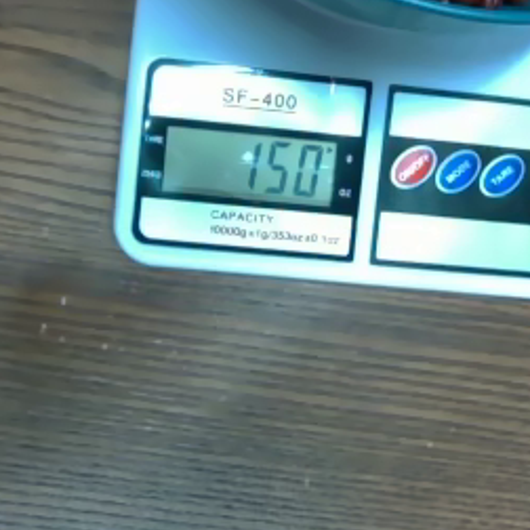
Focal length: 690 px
Work out how far the white plastic scale is from the camera's viewpoint.
a. 128 mm
b. 48 mm
c. 78 mm
d. 210 mm
Answer:
d
How broad is the display (mm)?
Answer:
20 mm.
Give me a length estimate for the display.
a. 17 mm
b. 10 mm
c. 51 mm
d. 29 mm
Answer:
c
depth from camera for the display
a. 208 mm
b. 453 mm
Answer:
a
